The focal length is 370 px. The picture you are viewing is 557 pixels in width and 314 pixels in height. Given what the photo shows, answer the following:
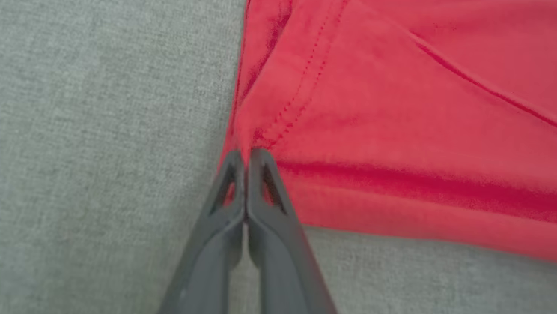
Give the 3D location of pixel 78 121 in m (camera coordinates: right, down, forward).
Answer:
(-0.062, -0.011, 0.108)

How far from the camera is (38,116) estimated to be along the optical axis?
0.344 ft

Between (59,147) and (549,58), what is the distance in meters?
0.21

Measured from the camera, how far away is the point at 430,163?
0.13 m

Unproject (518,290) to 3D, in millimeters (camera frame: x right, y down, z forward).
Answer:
(82, 45, 137)

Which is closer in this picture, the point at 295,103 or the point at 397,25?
the point at 295,103

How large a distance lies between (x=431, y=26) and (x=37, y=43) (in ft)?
0.52

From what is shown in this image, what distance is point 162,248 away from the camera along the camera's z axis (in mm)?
105

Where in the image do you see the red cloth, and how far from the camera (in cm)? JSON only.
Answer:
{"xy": [435, 87], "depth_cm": 15.0}

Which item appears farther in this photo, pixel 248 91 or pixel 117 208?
pixel 248 91

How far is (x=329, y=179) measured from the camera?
4.82 inches

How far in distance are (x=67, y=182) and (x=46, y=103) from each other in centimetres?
2.7

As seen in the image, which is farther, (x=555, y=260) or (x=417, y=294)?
(x=555, y=260)

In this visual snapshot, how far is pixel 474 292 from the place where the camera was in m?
0.13

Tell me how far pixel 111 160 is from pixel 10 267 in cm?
3.8

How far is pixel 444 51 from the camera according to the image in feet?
0.53

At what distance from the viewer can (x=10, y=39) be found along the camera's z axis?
11.0cm

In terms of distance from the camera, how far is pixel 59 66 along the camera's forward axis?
0.368 feet
